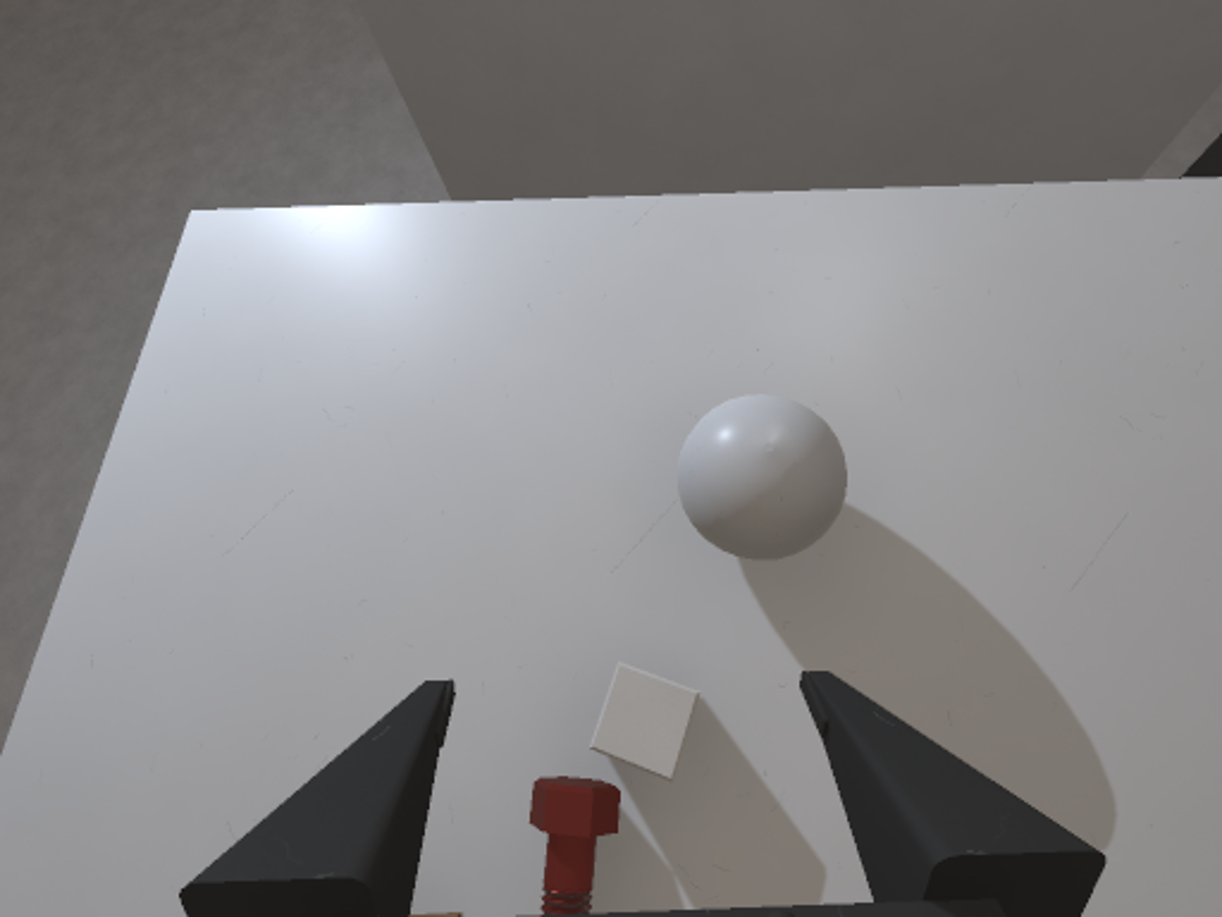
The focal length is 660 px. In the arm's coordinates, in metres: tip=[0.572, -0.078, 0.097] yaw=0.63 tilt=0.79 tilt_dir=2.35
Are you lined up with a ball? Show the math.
Ball: at (762, 476)
Where the gripper would land, going straight down: (646, 687)
Offset right in the picture ~ 0.039 m
Offset up in the picture ~ 0.058 m
Picture right, in the arm's axes = (cos(yaw), sin(yaw)) = (cos(0.63), sin(0.63)) = (0.808, 0.589)
Picture up, in the arm's axes = (-sin(yaw), cos(yaw)) = (-0.589, 0.808)
Move = offset right * picture right + offset up * picture up = 0.039 * (0.808, 0.589) + 0.058 * (-0.589, 0.808) = (-0.003, 0.070) m
Goal = tip + move = (0.572, -0.078) + (-0.003, 0.070) = (0.569, -0.008) m
Distance to move = sqrt((-0.003)**2 + 0.070**2) = 0.070 m
Lined up (within 0.02 m)? 0.070 >= 0.02, so no
